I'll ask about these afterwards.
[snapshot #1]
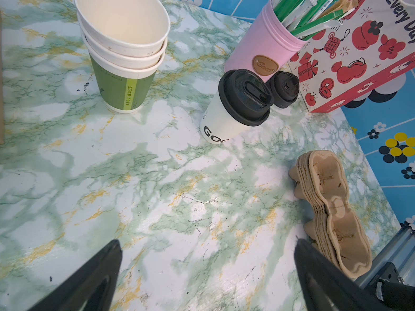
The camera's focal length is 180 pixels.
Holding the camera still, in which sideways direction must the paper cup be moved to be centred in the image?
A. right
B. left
A. right
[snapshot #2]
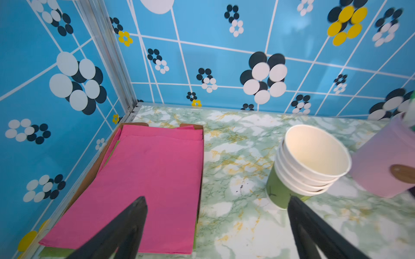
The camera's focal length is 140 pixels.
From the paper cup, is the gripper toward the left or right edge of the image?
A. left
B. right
A. left
